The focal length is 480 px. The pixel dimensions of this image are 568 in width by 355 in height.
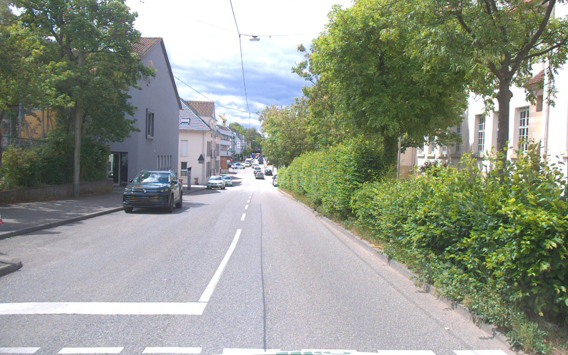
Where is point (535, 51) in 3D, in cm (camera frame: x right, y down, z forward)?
(404, -191, 780)

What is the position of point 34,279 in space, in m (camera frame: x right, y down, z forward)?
(-3.66, 1.43, 6.87)

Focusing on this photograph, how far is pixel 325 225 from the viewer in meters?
15.2

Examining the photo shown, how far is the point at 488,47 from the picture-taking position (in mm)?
6114

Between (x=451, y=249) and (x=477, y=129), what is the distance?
26.3 metres

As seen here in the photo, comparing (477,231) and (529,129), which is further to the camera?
(529,129)

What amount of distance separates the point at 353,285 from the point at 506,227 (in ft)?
8.45

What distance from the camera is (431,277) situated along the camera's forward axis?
6.73m

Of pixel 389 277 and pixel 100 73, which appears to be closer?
pixel 389 277

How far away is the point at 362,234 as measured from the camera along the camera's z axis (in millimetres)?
11837

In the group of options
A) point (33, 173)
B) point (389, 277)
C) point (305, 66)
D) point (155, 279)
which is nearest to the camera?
point (155, 279)

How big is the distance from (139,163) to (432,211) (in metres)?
34.0

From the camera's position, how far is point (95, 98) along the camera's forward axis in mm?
26957

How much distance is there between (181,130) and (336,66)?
190 ft

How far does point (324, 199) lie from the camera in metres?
18.4

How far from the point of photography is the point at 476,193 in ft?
18.5

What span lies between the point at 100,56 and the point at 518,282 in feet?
75.6

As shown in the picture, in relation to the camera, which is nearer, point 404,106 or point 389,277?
point 389,277

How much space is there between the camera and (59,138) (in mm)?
23457

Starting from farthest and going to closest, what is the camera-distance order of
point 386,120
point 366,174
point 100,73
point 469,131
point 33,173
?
point 469,131 > point 100,73 > point 33,173 > point 366,174 > point 386,120

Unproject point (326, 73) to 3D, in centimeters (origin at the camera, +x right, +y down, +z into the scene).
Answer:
(115, -293, 1447)

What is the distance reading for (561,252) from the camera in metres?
4.39

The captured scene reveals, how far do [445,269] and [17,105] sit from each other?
61.7 ft
